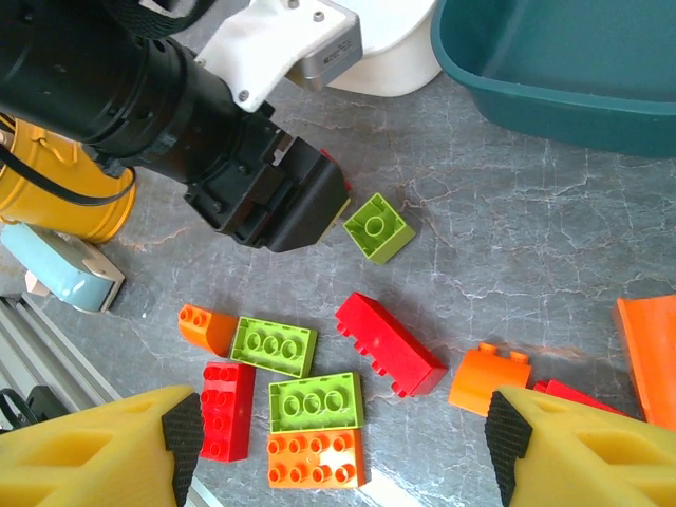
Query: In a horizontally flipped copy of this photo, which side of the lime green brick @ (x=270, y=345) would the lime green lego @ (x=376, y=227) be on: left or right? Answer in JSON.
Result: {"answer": "left"}
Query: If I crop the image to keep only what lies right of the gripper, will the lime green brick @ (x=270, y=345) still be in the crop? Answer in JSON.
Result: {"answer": "no"}
